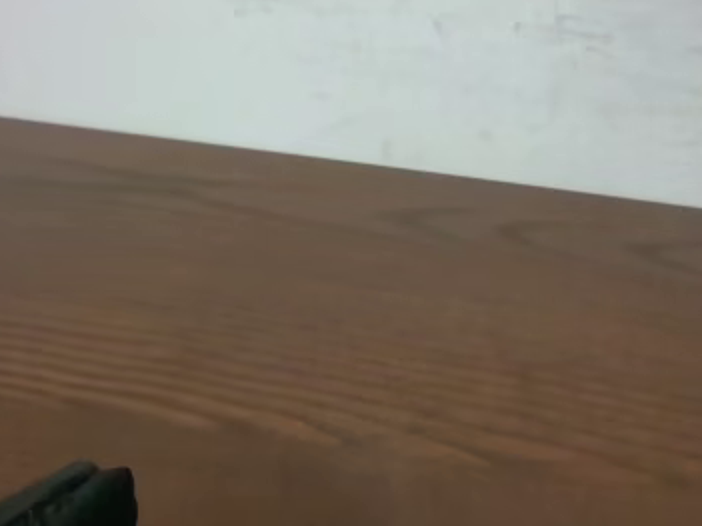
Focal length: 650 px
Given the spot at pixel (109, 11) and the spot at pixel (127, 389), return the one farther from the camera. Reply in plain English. I think the spot at pixel (109, 11).
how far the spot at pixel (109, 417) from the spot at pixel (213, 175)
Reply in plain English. My estimate is 0.293 m.
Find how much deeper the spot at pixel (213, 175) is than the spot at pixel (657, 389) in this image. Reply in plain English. Around 0.224 m, I think.
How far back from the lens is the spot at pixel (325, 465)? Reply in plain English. It's about 0.313 m away.
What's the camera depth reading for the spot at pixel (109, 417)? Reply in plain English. It's about 0.336 m away.
